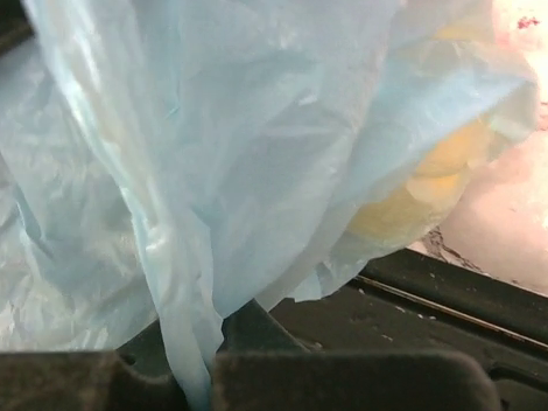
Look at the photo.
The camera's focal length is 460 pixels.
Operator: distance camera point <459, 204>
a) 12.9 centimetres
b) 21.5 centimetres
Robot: b
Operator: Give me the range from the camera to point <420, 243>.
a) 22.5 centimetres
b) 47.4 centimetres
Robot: a
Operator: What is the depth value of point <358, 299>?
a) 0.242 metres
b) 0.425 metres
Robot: a
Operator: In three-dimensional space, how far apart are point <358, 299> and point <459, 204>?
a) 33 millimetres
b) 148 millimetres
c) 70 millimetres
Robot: c
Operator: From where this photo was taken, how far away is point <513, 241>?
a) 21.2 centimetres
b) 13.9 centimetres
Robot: a
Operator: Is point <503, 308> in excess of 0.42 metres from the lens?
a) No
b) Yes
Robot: a
